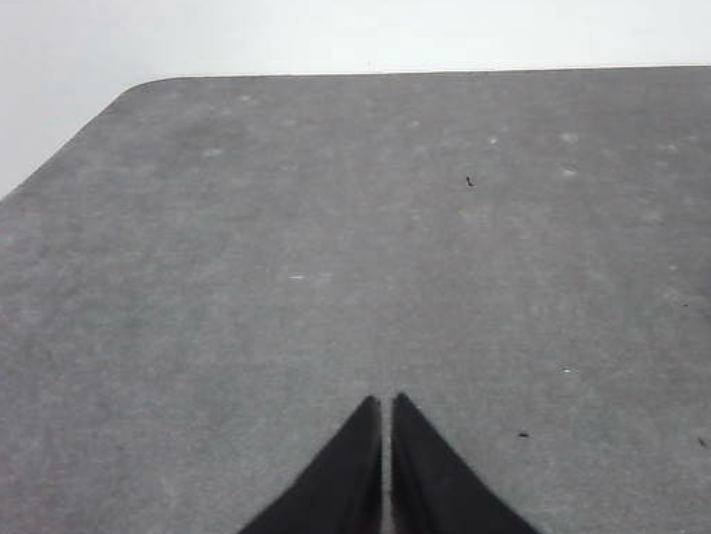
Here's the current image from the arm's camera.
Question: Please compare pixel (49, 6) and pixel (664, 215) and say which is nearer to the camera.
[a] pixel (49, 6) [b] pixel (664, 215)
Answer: b

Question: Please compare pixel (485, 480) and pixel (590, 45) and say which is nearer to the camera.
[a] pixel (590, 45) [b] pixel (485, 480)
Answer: b

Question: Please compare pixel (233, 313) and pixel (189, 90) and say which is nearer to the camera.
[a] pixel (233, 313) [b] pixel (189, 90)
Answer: a

